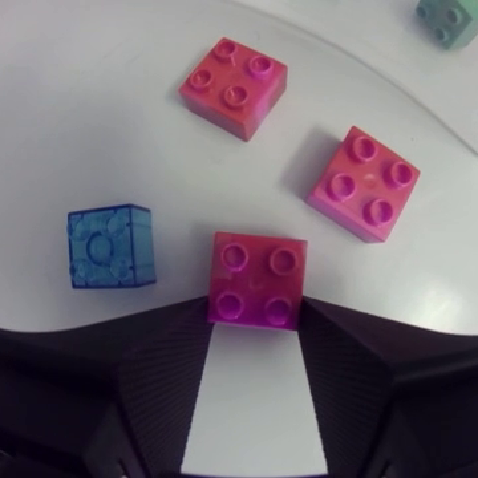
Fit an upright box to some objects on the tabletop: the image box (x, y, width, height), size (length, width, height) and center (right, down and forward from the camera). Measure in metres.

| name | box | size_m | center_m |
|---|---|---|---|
| pink toy brick | [179, 37, 108, 104] | [0.034, 0.033, 0.023] | [-0.002, -0.059, 0.111] |
| transparent blue toy brick | [68, 204, 89, 85] | [0.034, 0.030, 0.019] | [-0.051, 0.004, 0.117] |

